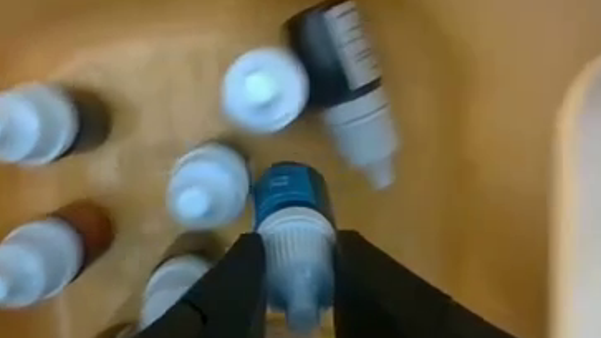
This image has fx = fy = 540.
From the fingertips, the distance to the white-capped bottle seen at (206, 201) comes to 0.02 m.
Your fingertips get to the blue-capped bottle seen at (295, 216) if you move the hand 0.00 m left, 0.01 m up and 0.00 m back.
